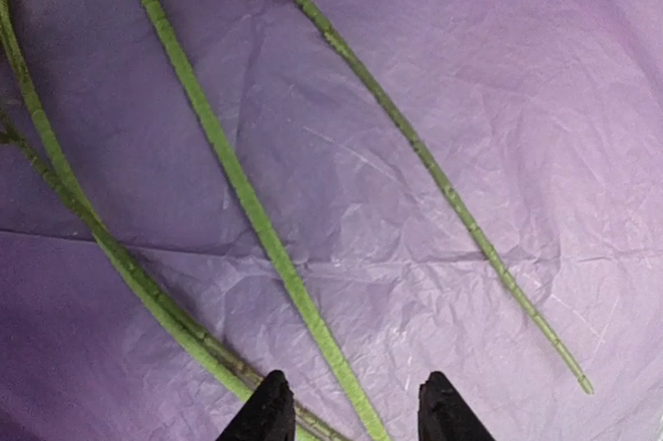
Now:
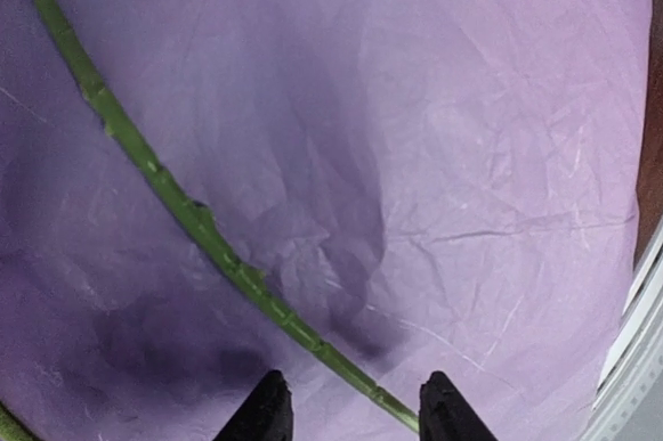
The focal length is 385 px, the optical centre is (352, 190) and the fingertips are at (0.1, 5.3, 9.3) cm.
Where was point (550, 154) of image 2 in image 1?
[627, 219]
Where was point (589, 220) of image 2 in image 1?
[649, 253]
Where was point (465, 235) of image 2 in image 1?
[591, 259]
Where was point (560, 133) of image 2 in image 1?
[631, 209]
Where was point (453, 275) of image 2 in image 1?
[587, 281]
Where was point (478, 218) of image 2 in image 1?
[597, 251]
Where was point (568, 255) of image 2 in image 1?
[641, 272]
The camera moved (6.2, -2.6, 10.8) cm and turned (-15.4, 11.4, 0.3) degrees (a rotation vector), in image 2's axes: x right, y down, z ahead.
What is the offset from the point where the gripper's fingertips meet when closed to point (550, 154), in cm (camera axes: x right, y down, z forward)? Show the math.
Match in image 1: (627, 219)
Lens distortion: too large to triangulate
Depth ≈ 9.4 cm
Right of the camera ≈ 5.3 cm
Down from the camera ≈ -1.0 cm
From the fingertips = (right, down, depth) - fingertips = (5.3, -1.0, 9.4) - (0.1, 5.3, 9.3) = (5.2, -6.3, 0.1) cm
Would the fingertips close on that exact spot? no
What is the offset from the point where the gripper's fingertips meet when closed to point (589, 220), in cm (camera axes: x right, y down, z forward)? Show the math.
Match in image 1: (649, 253)
Lens distortion: too large to triangulate
Depth ≈ 10.4 cm
Right of the camera ≈ 7.3 cm
Down from the camera ≈ 0.9 cm
From the fingertips = (right, down, depth) - fingertips = (7.3, 0.9, 10.4) - (0.1, 5.3, 9.3) = (7.2, -4.4, 1.1) cm
Would the fingertips close on that exact spot? no
